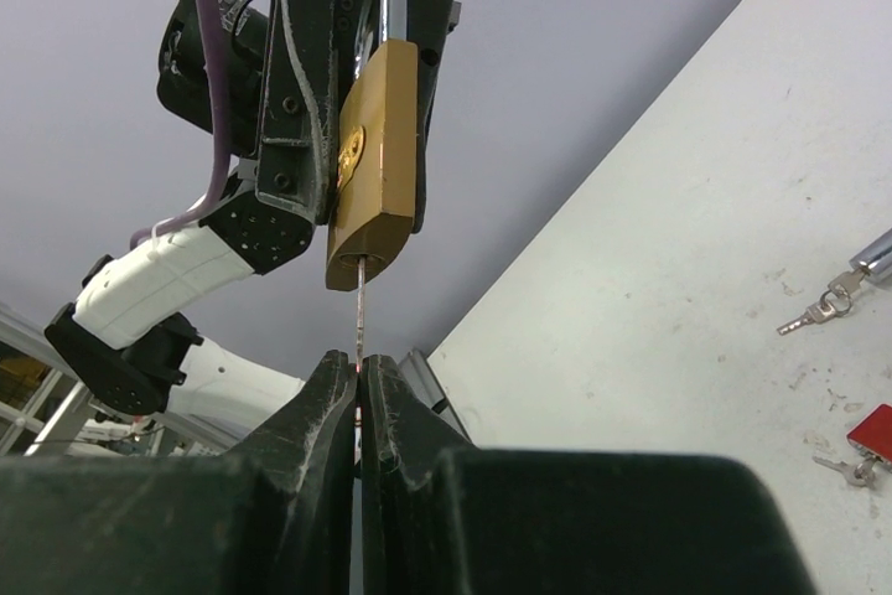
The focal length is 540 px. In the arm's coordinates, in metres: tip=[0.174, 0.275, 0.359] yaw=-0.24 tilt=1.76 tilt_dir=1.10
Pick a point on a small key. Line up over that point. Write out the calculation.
Small key: at (860, 476)
Where the gripper would land: below the picture
Offset right in the picture ≈ 0.066 m
Offset up in the picture ≈ 0.105 m
Picture right, in the arm's axes = (cos(yaw), sin(yaw)) = (cos(-0.24), sin(-0.24)) = (0.971, -0.238)
Picture up, in the arm's axes = (-sin(yaw), cos(yaw)) = (0.238, 0.971)
Move = offset right · picture right + offset up · picture up = 0.066 · (0.971, -0.238) + 0.105 · (0.238, 0.971) = (0.089, 0.086) m
New position = tip + move = (0.174, 0.275) + (0.089, 0.086) = (0.263, 0.361) m
Length of the move = √(0.089² + 0.086²) = 0.124 m
Lined up before the move (within 0.02 m)? 0.124 ≥ 0.02, so no
